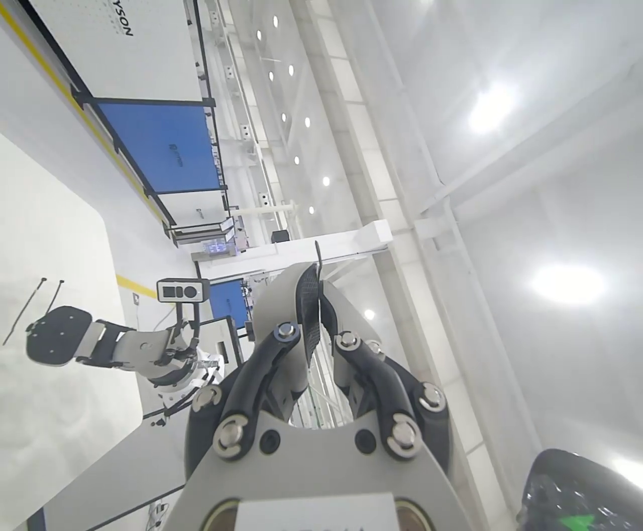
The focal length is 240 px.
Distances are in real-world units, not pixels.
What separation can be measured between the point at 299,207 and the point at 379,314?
2988 mm

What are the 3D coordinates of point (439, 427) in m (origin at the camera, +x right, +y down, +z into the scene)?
(0.034, 0.041, 0.063)

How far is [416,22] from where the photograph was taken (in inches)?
96.11

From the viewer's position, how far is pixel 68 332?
231 millimetres

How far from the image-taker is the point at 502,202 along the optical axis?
212.6 cm

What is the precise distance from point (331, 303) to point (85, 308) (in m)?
0.637

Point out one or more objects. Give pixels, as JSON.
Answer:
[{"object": "tie", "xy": [318, 251]}]

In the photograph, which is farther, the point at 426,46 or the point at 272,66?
the point at 272,66

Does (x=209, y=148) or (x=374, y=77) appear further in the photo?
(x=374, y=77)

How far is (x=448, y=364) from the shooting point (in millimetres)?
2830

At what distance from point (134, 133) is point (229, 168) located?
3.014 meters

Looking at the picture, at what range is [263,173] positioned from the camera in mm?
5144

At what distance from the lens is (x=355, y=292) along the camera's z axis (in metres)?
4.136

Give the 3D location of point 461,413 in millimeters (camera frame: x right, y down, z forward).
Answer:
(1740, 1605, 2711)

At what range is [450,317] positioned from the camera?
2863 mm

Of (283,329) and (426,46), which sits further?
(426,46)

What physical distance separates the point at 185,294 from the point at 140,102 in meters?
2.361

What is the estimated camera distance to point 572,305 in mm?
1764
